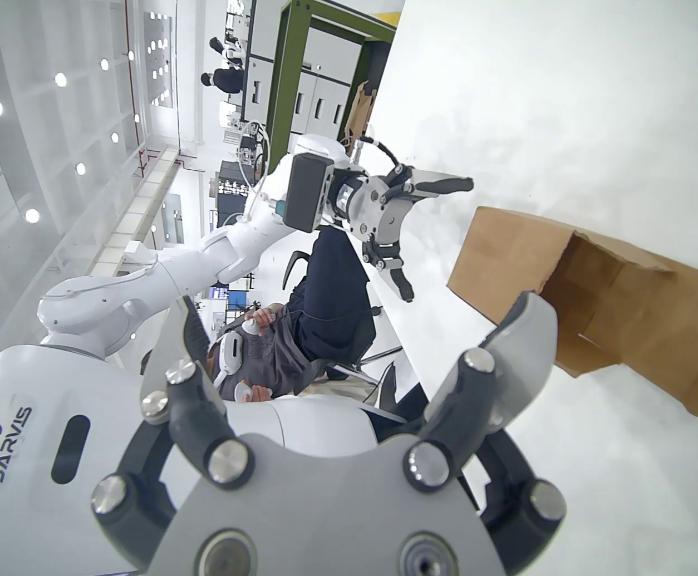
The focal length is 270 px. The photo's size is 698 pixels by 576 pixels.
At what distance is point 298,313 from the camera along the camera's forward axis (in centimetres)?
98.9

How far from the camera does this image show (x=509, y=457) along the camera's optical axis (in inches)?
3.14

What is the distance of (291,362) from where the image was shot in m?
0.965

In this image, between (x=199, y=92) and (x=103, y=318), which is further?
(x=199, y=92)

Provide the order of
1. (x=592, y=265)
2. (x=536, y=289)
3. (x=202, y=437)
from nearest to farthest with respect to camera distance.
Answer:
(x=202, y=437) → (x=536, y=289) → (x=592, y=265)

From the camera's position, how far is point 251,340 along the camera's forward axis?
1.026 m

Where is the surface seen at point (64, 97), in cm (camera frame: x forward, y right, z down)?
(358.2, -466.0, -312.1)

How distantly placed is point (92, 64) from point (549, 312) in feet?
23.934

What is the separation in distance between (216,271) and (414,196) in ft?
1.289

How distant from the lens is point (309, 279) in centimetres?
84.8

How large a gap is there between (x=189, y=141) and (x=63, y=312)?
7.461 meters

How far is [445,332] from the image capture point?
37.8 centimetres

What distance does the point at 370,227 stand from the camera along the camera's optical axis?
0.978 ft

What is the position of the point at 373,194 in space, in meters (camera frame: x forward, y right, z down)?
(0.288, 0.025, -0.103)

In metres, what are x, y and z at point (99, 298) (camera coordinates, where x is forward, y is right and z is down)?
(0.396, -0.405, 0.018)

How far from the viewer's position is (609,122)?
19.2 cm

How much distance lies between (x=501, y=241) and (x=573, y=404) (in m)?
0.161

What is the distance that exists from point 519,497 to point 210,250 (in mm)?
523

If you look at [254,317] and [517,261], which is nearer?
[517,261]

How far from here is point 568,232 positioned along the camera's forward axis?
0.159 meters

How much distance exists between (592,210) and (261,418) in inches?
19.46

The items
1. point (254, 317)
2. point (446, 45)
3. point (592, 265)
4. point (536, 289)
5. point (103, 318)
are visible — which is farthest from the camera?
point (254, 317)

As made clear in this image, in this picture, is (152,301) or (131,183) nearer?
(152,301)
